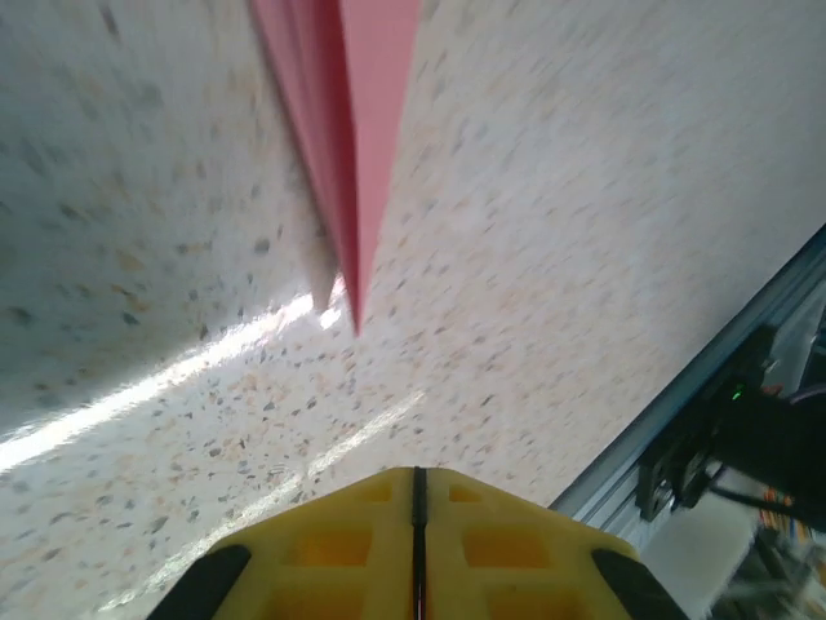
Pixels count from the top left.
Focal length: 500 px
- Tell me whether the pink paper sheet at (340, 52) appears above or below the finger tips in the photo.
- above
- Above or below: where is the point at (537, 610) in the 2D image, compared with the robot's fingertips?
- below
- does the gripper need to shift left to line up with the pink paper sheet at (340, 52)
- yes
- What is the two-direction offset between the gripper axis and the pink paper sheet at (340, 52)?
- left: 1.8 centimetres, up: 7.3 centimetres
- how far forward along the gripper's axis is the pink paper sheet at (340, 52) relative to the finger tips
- 5.6 centimetres
